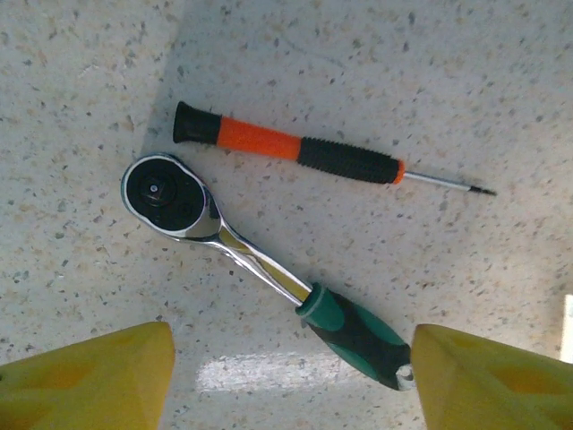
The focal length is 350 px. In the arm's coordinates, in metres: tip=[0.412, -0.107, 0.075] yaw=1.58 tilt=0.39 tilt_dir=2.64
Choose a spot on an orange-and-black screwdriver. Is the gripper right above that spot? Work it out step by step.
Orange-and-black screwdriver: at (345, 160)
Spot straight below the gripper: (264, 275)
Gap right in the image: about 0.032 m
Gap up in the image: about 0.050 m
Image right, in the arm's axes = (cos(yaw), sin(yaw)) = (cos(1.58), sin(1.58)) = (-0.009, 1.000)
Image up, in the arm's axes = (-sin(yaw), cos(yaw)) = (-1.000, -0.009)
Move = gap right * image right + gap up * image up = 0.032 * (-0.009, 1.000) + 0.050 * (-1.000, -0.009) = (-0.050, 0.032) m
Goal = tip + move = (0.412, -0.107) + (-0.050, 0.032) = (0.362, -0.075) m
Distance to move = sqrt((-0.050)^2 + 0.032^2) = 0.059 m
Lined up (within 0.02 m)? 0.059 >= 0.02, so no
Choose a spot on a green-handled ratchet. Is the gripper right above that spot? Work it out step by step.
Green-handled ratchet: at (164, 193)
Spot straight below the gripper: (264, 275)
Gap right in the image: about -0.038 m
Gap up in the image: about 0.037 m
Image right, in the arm's axes = (cos(yaw), sin(yaw)) = (cos(1.58), sin(1.58)) = (-0.009, 1.000)
Image up, in the arm's axes = (-sin(yaw), cos(yaw)) = (-1.000, -0.009)
Move = gap right * image right + gap up * image up = -0.038 * (-0.009, 1.000) + 0.037 * (-1.000, -0.009) = (-0.037, -0.038) m
Goal = tip + move = (0.412, -0.107) + (-0.037, -0.038) = (0.375, -0.145) m
Distance to move = sqrt((-0.037)^2 + (-0.038)^2) = 0.053 m
Lined up (within 0.02 m)? 0.053 >= 0.02, so no
